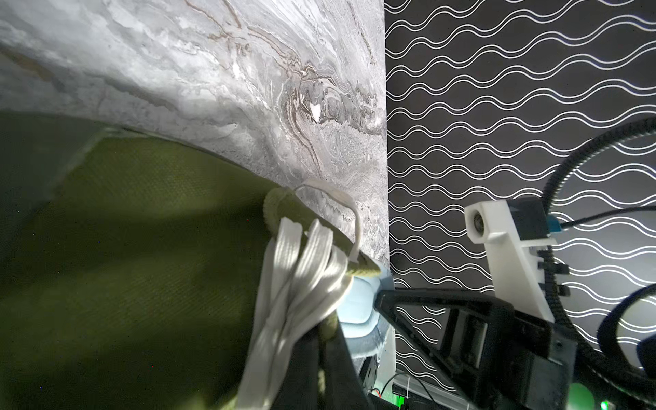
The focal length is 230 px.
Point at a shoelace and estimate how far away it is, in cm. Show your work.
Pixel: (304, 286)
Endpoints: (257, 289), (336, 308)
Size in the image = √((336 - 257)² + (308 - 289)²) = 81 px
Real size ≈ 2.8 cm
Depth = focal length · real size / size in the image = 230 · 2.8 / 81 = 8.0 cm
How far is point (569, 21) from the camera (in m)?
0.377
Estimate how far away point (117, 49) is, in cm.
9.6
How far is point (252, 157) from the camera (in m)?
0.164
